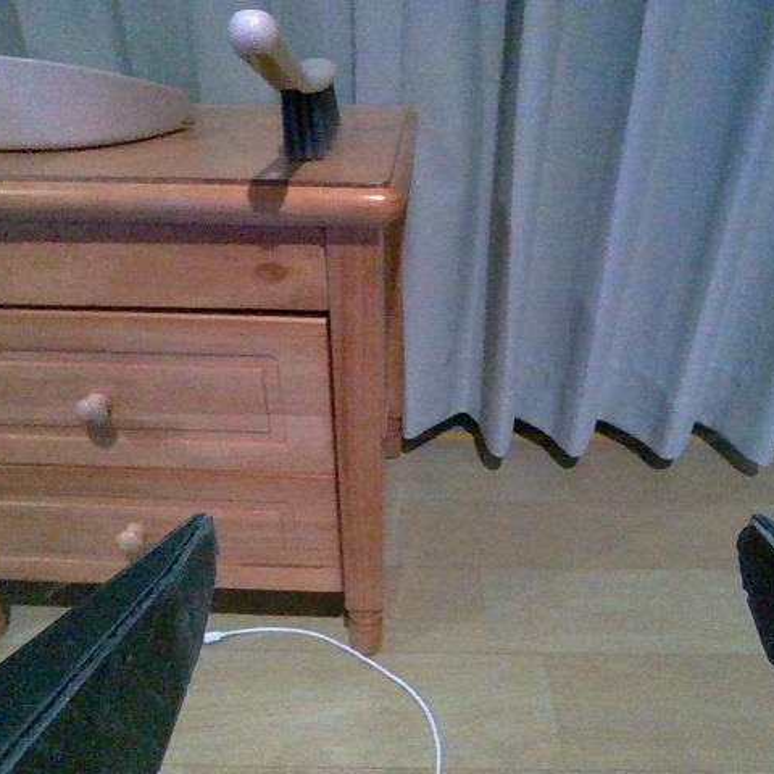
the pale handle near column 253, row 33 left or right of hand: left
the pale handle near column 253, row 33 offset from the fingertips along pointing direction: 31.9 cm
